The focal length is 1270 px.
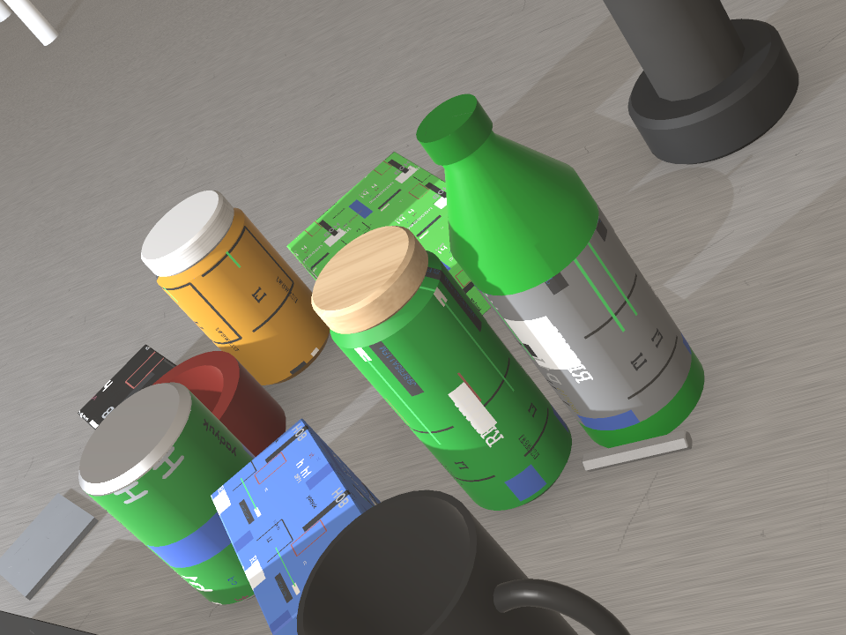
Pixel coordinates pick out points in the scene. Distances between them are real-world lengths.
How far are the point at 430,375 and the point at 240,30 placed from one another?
0.935 m

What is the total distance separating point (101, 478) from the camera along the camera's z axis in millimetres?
641

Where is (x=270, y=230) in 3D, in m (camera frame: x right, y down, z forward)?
(-0.121, -0.069, 1.002)

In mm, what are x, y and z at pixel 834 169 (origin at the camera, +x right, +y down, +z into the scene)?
(216, -78, 666)

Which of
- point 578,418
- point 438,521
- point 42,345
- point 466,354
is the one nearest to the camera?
point 438,521

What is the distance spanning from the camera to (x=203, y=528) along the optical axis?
65.4 centimetres

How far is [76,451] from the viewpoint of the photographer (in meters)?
0.925

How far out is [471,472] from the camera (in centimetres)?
60.1

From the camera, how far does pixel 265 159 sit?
110.9cm

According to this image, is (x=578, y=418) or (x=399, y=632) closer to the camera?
(x=399, y=632)

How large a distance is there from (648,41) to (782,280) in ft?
0.540

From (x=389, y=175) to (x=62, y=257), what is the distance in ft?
1.609

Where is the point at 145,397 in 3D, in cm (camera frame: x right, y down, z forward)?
(-14.8, 4.3, 67.6)

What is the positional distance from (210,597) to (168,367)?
0.736 ft

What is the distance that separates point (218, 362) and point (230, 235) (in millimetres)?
81

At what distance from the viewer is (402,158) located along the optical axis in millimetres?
866

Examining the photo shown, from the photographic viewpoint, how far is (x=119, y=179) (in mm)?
1288

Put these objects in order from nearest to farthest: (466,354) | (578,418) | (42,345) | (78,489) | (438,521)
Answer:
(438,521) → (466,354) → (578,418) → (78,489) → (42,345)

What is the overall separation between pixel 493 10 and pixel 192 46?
526 mm

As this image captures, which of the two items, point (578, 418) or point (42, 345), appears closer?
point (578, 418)

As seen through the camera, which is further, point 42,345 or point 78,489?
point 42,345

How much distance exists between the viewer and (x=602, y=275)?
1.813ft

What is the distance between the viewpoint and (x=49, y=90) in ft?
5.554
